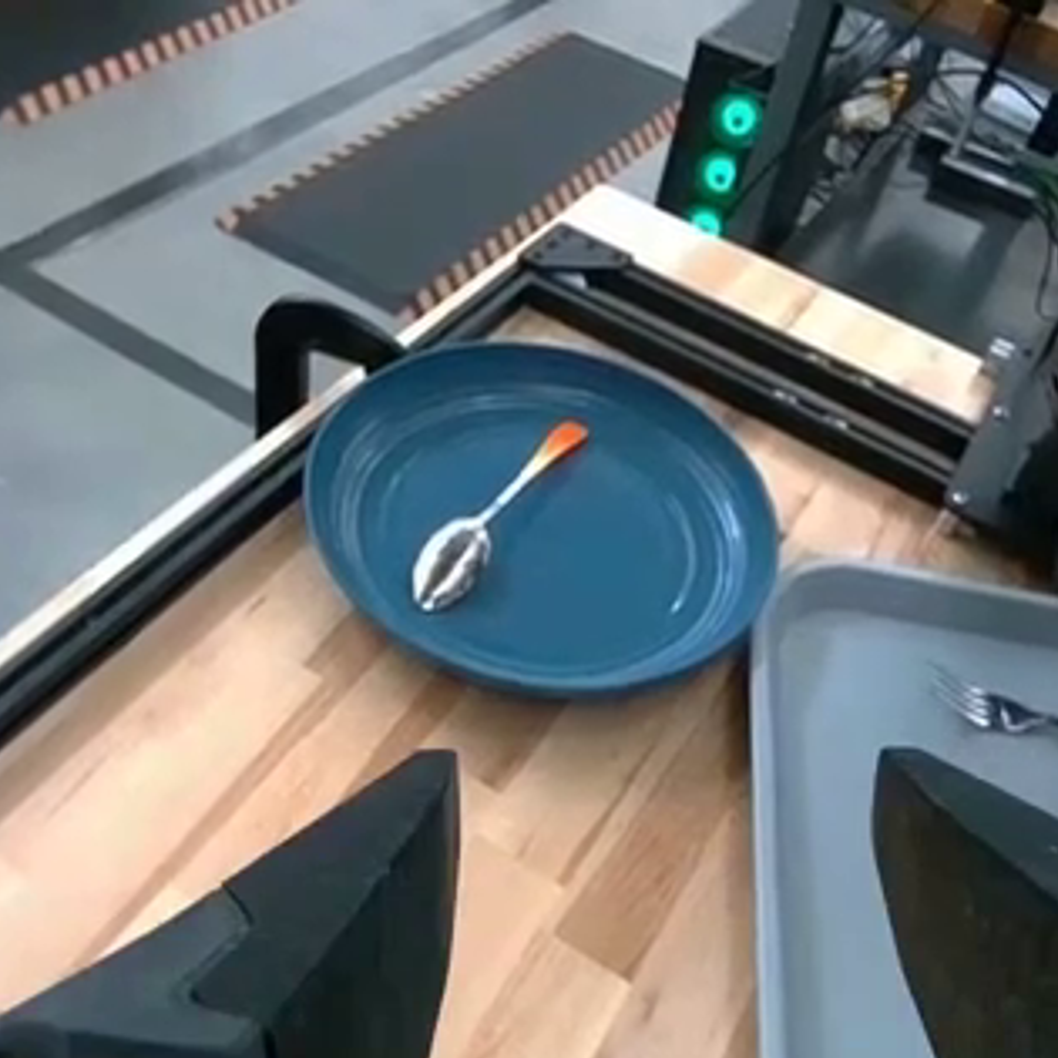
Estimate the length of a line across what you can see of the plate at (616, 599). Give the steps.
Physical span: about 25.0 cm
Opposite edges: (334, 415), (752, 624)
Apparent span = sqrt((752 - 334)^2 + (624 - 415)^2) = 467 px
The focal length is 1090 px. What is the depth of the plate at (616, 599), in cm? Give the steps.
Depth = focal length * physical span / apparent span = 1090 * 25.0 / 467 = 58.4 cm
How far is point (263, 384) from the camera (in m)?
0.637
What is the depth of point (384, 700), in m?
0.514
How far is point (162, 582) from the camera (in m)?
0.523
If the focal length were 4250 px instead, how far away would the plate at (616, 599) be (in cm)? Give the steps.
Depth = focal length * physical span / apparent span = 4250 * 25.0 / 467 = 227.5 cm
